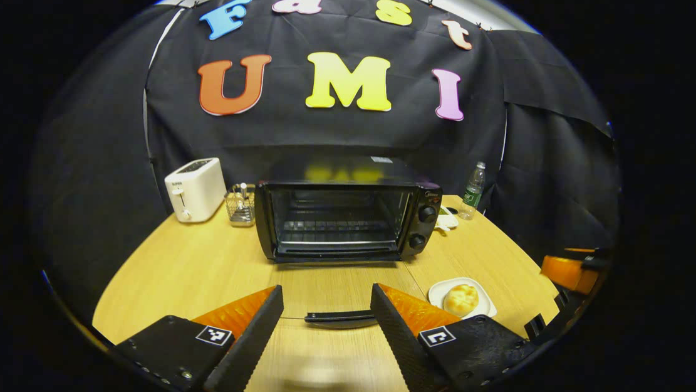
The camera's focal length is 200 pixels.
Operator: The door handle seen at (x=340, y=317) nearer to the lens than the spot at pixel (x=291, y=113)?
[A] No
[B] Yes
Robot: [B]
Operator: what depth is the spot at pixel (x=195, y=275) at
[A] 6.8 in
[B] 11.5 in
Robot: [B]
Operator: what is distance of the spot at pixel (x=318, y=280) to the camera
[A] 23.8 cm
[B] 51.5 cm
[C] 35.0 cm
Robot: [C]
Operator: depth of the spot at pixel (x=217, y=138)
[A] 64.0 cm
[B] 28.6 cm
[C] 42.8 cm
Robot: [A]
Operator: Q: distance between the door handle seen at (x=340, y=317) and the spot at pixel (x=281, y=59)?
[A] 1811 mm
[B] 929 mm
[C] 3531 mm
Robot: [B]
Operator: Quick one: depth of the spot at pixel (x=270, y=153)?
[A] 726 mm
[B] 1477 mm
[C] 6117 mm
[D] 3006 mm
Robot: [A]
